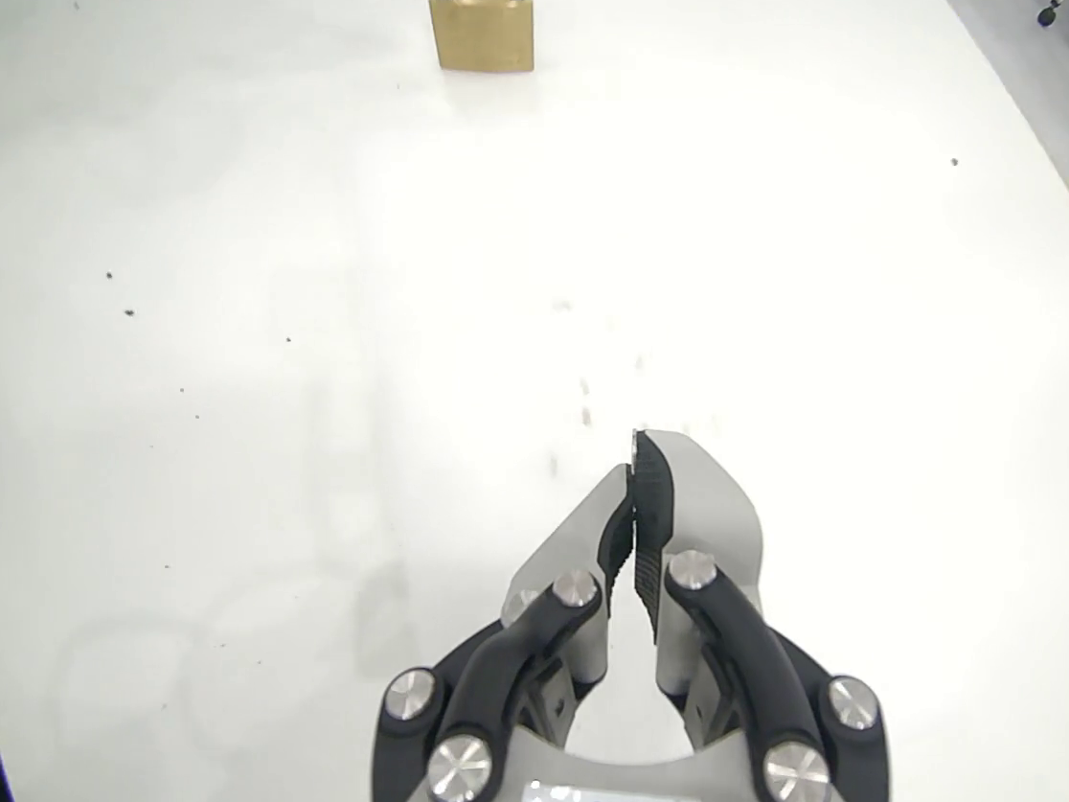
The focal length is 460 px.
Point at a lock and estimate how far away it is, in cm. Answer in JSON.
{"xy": [483, 27], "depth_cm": 19.6}
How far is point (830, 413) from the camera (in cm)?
19.4
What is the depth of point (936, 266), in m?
0.215
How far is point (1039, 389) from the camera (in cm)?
20.8
